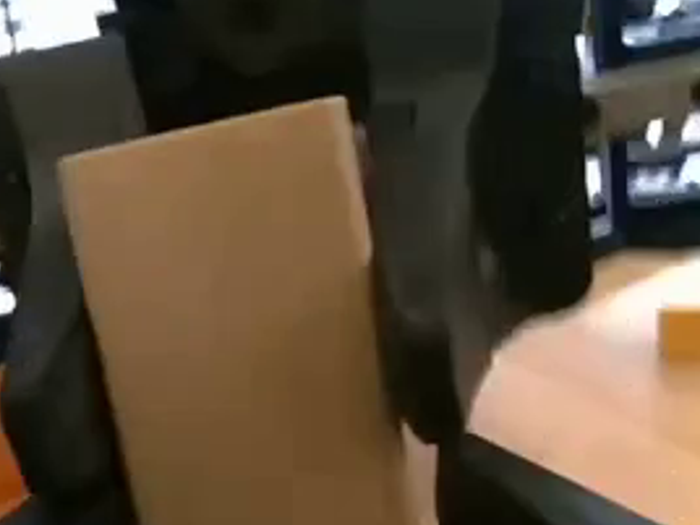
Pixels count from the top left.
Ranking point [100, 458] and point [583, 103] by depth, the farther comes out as point [583, 103].
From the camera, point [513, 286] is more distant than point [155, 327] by 5.4 centimeters.
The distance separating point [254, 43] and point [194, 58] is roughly 1.0 centimeters.
